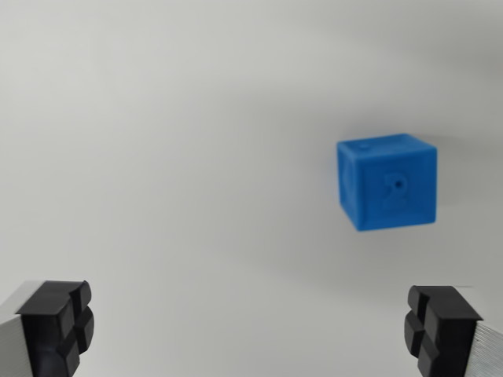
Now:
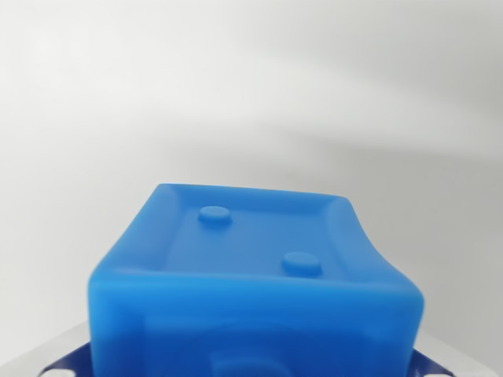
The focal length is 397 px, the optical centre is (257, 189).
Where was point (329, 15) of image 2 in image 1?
[303, 21]
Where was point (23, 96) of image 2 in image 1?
[103, 80]
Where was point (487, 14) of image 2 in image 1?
[406, 17]
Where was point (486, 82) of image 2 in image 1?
[407, 61]
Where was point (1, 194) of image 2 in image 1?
[87, 147]
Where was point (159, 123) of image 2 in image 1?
[193, 96]
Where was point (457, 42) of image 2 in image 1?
[387, 36]
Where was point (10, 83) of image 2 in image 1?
[94, 71]
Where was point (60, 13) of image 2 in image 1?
[128, 24]
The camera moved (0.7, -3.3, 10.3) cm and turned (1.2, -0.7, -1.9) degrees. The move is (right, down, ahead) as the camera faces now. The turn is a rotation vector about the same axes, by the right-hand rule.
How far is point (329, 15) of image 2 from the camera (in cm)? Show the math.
Same point in image 1: (303, 21)
Lens distortion: small
Corrected for the turn = (303, 21) rotated by (-1.2, 0.7, 1.9) degrees = (313, 32)
Disparity in y = 32 - 15 = 17 px
Pixels from centre = 32 - 189 = -157 px
Depth = (focal length * move down - pixels from centre * move ahead) / disparity = (397 * (-3.3) - (-157) * 10.3) / 17 = (-1310.1 - (-1617.1)) / 17 = 307 / 17 = 18.1 cm
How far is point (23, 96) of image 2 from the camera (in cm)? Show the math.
Same point in image 1: (103, 80)
Lens distortion: small
Corrected for the turn = (103, 80) rotated by (-1.2, 0.7, 1.9) degrees = (113, 84)
Disparity in x = 113 - 23 = 90 px
Pixels from centre = 113 - 257 = -144 px
Depth = (focal length * move right - pixels from centre * move ahead) / disparity = (397 * 0.7 - (-144) * 10.3) / 90 = (277.9 - (-1483.2)) / 90 = 1761.1 / 90 = 19.6 cm
